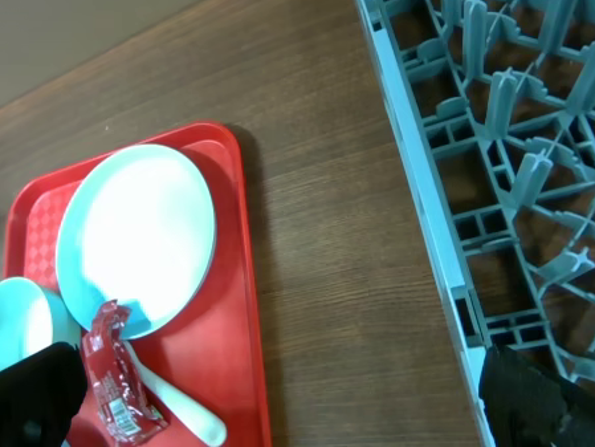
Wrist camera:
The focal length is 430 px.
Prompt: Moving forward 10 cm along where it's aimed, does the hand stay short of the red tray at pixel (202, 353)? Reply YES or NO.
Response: YES

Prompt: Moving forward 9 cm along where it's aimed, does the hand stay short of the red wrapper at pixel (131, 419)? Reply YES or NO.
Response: YES

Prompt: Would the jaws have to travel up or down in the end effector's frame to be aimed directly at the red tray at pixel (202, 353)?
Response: down

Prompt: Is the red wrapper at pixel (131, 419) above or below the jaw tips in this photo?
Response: below

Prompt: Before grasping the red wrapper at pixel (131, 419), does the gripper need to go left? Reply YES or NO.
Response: YES

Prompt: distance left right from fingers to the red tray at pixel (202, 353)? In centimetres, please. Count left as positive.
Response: 6.7

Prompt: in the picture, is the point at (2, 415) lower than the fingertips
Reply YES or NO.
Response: YES

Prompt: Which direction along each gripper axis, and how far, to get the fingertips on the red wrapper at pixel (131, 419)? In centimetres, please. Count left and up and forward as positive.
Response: (12.3, -23.4, 17.5)

